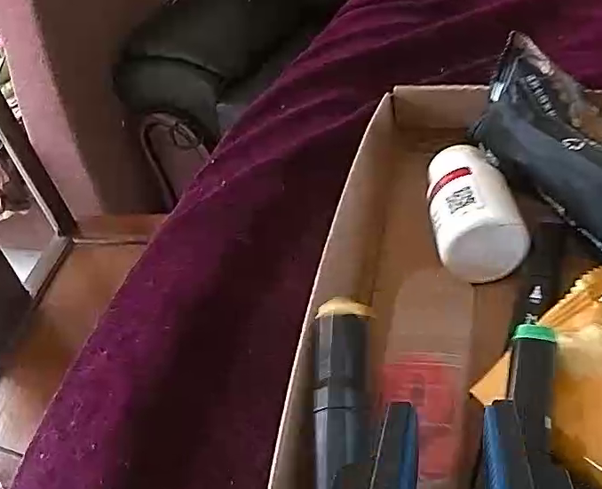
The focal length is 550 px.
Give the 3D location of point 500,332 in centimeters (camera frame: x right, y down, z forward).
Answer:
(6.9, 3.1, 17.9)

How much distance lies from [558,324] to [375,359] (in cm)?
6.1

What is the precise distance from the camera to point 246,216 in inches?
9.89

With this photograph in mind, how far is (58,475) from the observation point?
0.574ft

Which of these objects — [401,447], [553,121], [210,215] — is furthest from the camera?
[210,215]

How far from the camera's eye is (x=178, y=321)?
0.215m

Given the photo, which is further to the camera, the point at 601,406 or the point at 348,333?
the point at 348,333

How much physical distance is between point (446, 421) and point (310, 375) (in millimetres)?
45

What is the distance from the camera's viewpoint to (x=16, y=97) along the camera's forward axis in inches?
44.70

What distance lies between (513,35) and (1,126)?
0.658 meters

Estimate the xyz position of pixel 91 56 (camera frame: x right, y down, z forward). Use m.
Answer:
(-0.499, -0.423, 1.137)

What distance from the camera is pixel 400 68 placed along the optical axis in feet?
1.102

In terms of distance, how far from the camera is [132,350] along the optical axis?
0.209 meters

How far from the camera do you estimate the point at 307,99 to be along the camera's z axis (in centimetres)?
32.3

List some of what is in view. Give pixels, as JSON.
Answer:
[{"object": "clear tube", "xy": [436, 392]}]

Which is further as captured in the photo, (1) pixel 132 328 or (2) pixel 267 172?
(2) pixel 267 172

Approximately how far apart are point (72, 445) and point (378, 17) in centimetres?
37.1

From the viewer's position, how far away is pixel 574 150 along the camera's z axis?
18.6 centimetres
